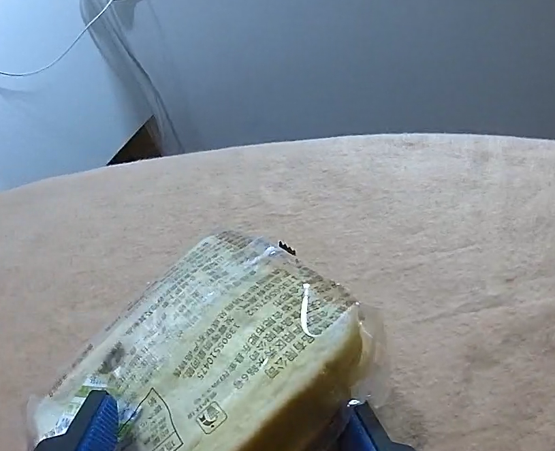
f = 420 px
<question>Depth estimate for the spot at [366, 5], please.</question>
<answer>21.0in.</answer>
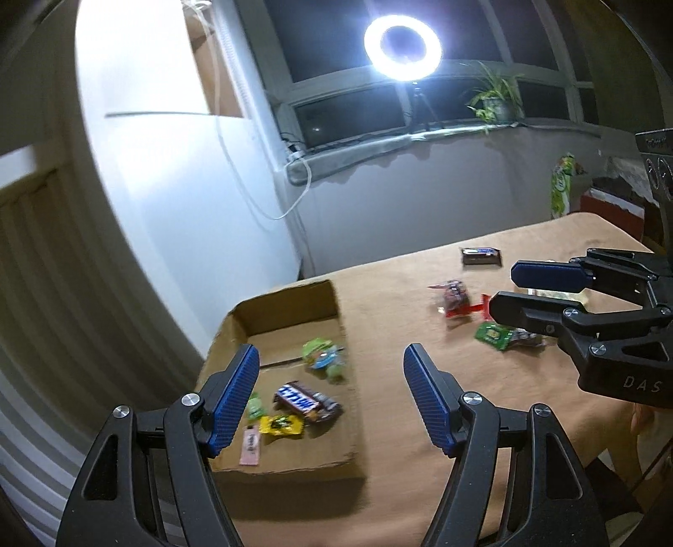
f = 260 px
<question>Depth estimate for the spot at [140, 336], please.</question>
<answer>10.5in.</answer>
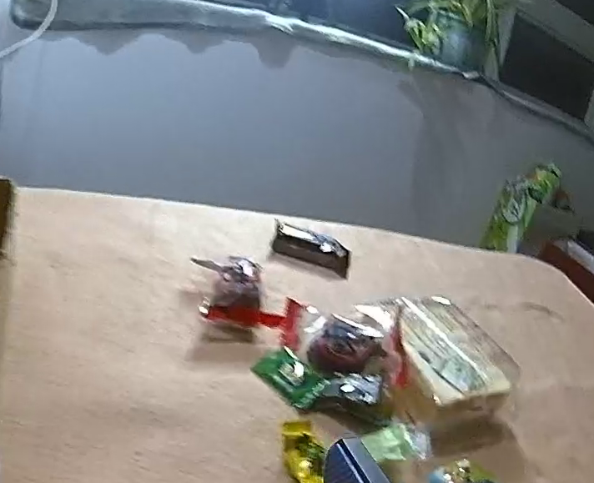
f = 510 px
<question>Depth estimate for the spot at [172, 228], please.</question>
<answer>17.3in.</answer>
